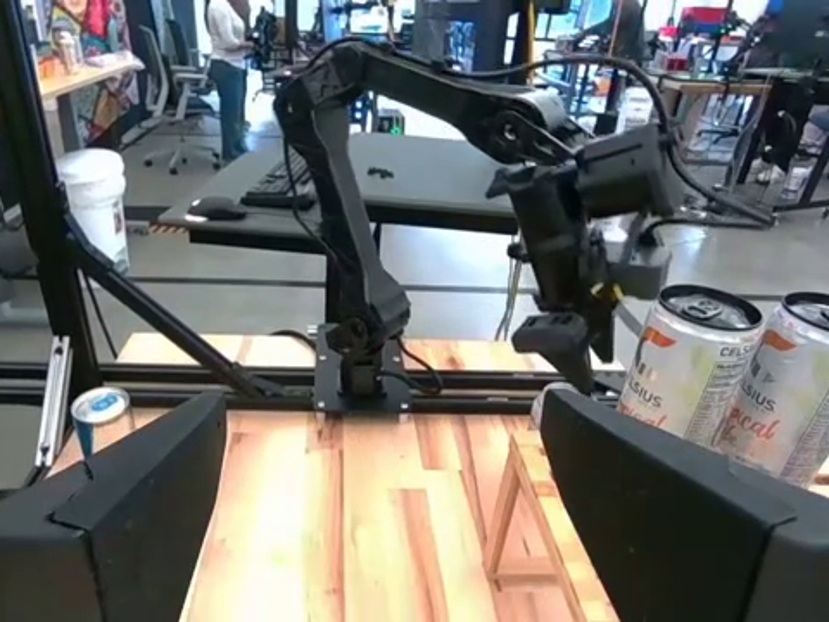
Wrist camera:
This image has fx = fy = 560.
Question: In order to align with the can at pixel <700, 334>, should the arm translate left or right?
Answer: right

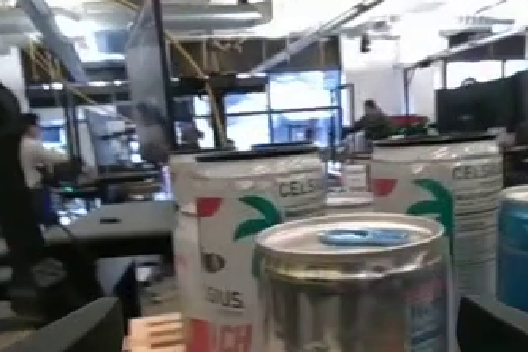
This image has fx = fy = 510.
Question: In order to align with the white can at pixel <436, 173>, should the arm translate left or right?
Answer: right

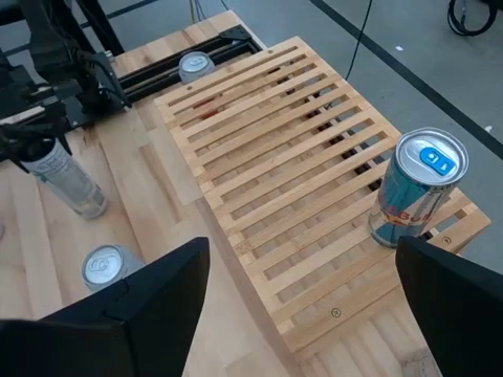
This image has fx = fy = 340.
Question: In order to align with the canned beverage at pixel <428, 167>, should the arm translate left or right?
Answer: right

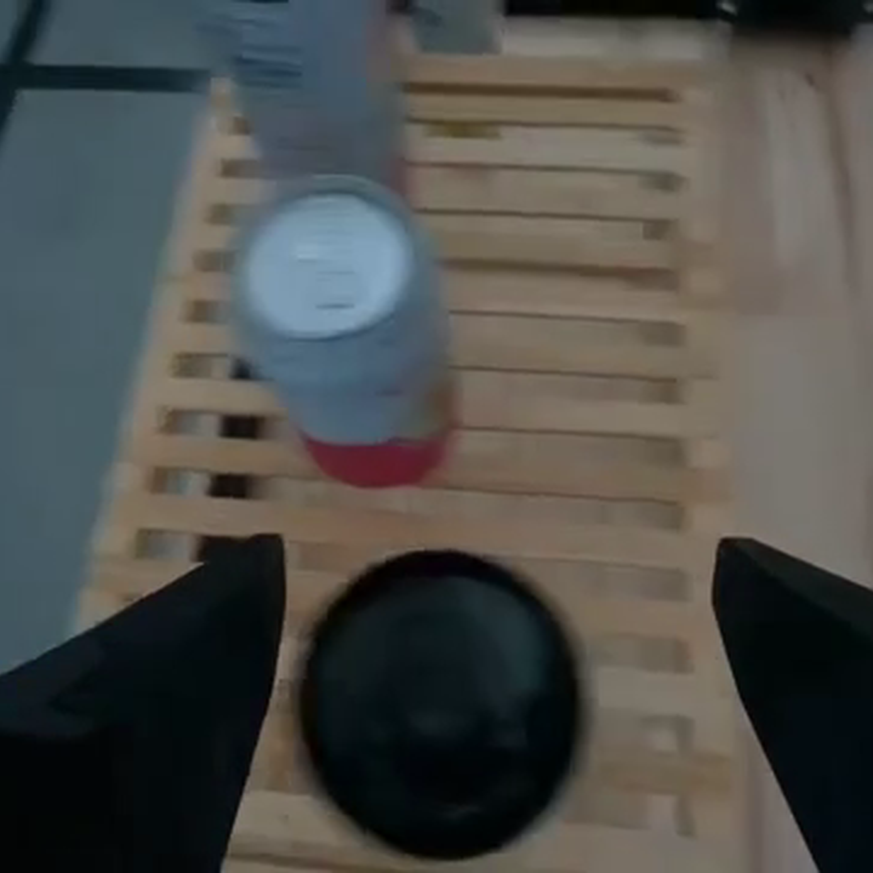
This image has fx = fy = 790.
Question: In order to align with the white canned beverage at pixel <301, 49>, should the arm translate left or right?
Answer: left

